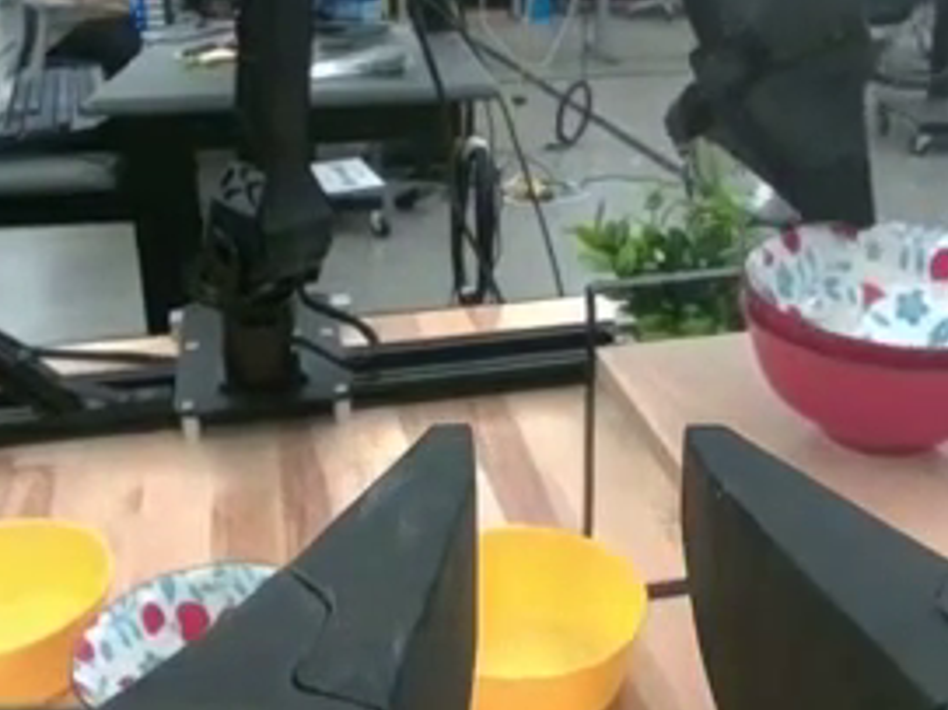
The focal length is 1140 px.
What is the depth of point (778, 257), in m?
0.493
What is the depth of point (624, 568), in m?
0.558
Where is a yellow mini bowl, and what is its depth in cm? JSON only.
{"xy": [561, 589], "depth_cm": 57.6}
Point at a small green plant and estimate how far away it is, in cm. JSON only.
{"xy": [687, 232], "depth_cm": 80.2}
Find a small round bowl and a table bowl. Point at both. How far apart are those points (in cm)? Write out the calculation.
Small round bowl: at (173, 606), depth ≈ 54.2 cm
Table bowl: at (904, 295), depth ≈ 50.1 cm
Gap in the image plane ≈ 36.5 cm
Depth gap = 54.2 - 50.1 = 4.1 cm
Straight-line distance = sqrt(gap in the image plane^2 + depth gap^2) = sqrt(36.5^2 + 4.1^2) = 36.7 cm
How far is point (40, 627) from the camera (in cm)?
57.2
